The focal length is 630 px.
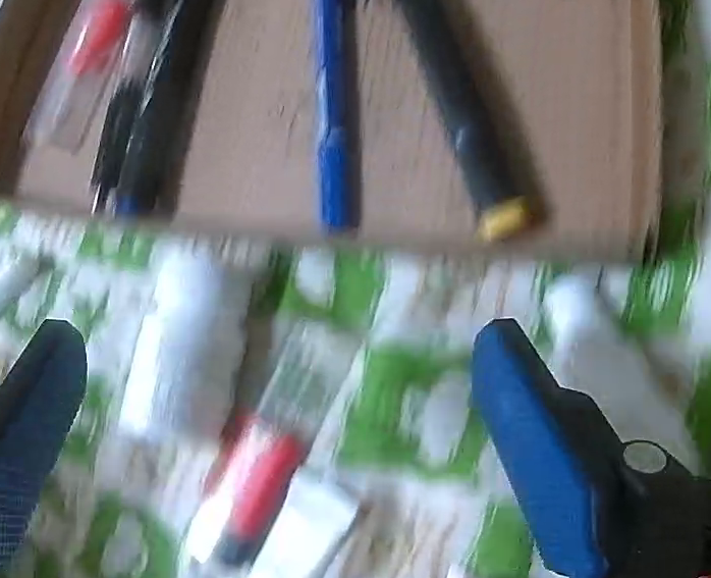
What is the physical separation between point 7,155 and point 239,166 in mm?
152

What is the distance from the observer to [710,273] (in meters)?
0.137

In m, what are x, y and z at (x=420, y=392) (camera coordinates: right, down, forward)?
(0.018, 0.029, 0.172)

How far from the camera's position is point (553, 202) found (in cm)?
16.3

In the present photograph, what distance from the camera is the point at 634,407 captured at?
129mm

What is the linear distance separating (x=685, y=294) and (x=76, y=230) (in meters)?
0.225

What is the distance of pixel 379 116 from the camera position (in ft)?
0.630

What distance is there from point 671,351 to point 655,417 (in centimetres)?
2.2

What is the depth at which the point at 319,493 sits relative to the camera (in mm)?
174

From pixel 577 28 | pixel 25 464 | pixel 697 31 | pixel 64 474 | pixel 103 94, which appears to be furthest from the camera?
pixel 103 94

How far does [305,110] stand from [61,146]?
13.2 centimetres

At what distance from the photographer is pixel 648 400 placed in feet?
0.423

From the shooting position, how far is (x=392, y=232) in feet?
0.599

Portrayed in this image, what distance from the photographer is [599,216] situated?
0.157 meters

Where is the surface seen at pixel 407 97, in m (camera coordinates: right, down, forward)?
(0.017, -0.059, 0.189)

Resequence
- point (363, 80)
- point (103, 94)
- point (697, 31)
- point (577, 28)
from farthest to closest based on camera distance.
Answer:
point (103, 94) → point (363, 80) → point (577, 28) → point (697, 31)

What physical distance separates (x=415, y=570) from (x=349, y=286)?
0.280ft

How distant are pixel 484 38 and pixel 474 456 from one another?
12.2 centimetres

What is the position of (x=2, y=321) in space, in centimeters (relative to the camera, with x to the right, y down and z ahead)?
(-15.5, 2.0, 24.8)

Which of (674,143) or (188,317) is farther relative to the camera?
(188,317)

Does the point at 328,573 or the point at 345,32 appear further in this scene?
the point at 345,32

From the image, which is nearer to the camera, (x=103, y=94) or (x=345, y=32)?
(x=345, y=32)

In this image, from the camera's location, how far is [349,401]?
0.180 meters
